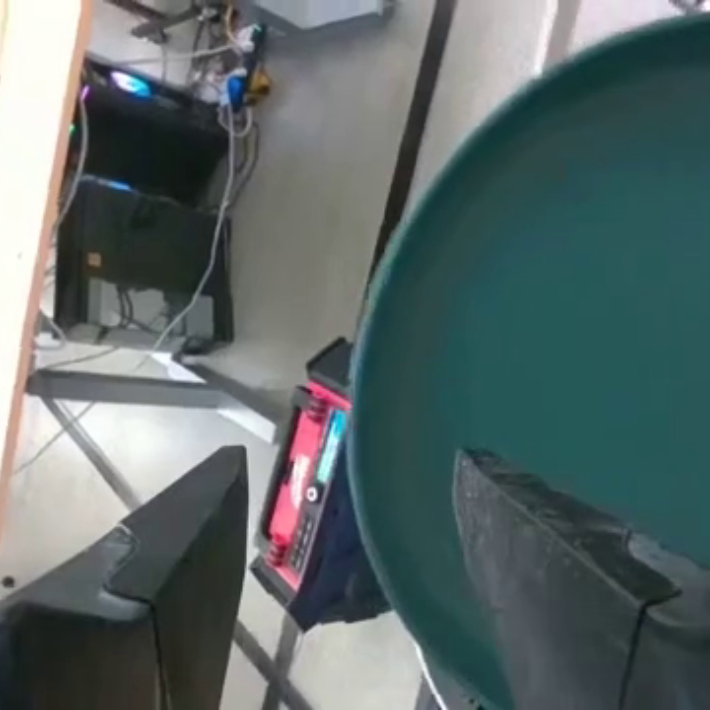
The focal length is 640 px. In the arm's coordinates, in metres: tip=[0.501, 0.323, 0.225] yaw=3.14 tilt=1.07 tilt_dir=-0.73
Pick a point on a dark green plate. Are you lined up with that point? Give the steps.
Dark green plate: at (641, 326)
Spot straight below the gripper: (707, 497)
Error right in the image ≈ 0.001 m
Error up in the image ≈ 0.047 m
Image right, in the arm's axes = (cos(yaw), sin(yaw)) = (cos(3.14), sin(3.14)) = (-1.000, 0.002)
Image up, in the arm's axes = (-sin(yaw), cos(yaw)) = (-0.002, -1.000)
Move = error right * image right + error up * image up = 0.001 * (-1.000, 0.002) + 0.047 * (-0.002, -1.000) = (-0.001, -0.047) m
Target = tip + move = (0.501, 0.323) + (-0.001, -0.047) = (0.500, 0.276) m
Distance to move = sqrt((-0.001)^2 + (-0.047)^2) = 0.047 m
Lined up (within 0.02 m)? 0.047 >= 0.02, so no
